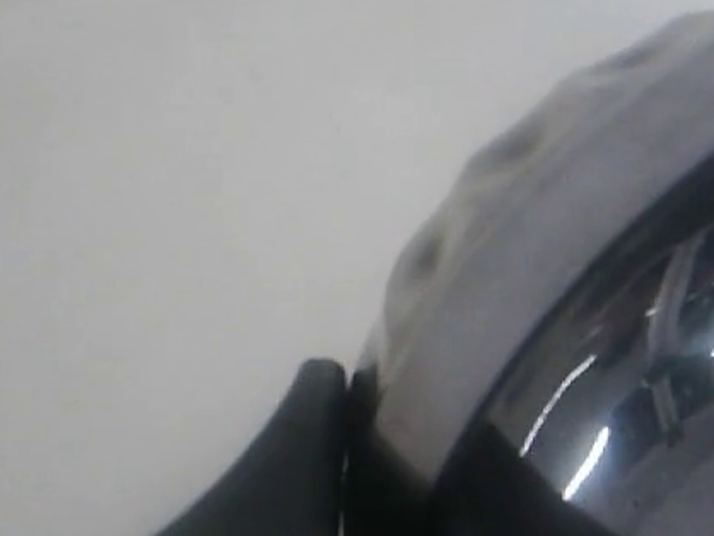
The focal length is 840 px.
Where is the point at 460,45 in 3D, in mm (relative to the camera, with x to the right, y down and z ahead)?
(45, -97, 363)

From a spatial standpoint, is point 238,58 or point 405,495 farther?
point 238,58

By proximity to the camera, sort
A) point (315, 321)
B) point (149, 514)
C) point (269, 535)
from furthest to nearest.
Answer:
point (315, 321) → point (149, 514) → point (269, 535)

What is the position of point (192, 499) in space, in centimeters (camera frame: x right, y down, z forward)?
(-5.6, 7.9, 29.4)

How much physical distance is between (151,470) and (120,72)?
0.153 meters

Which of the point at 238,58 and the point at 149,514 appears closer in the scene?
the point at 149,514

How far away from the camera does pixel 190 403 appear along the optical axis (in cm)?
30.2

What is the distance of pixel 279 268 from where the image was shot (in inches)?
12.63

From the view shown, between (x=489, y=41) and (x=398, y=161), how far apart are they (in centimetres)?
7.4

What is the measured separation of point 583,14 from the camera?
37.9 centimetres

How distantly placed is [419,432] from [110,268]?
0.783ft

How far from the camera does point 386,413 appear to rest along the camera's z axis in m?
0.100

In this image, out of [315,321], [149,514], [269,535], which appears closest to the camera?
[269,535]

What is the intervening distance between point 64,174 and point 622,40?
248 millimetres

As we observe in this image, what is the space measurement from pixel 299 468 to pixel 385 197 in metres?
0.256

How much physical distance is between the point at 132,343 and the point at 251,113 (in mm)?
102

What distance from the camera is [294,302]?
0.318 meters

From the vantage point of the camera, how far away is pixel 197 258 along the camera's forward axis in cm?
31.6

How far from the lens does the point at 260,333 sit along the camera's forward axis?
0.312 m

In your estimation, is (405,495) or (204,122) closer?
(405,495)

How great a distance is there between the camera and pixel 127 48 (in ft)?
1.100

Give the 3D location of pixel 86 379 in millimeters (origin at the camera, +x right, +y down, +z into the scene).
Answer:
(-94, 39, 298)

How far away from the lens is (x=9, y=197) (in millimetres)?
310
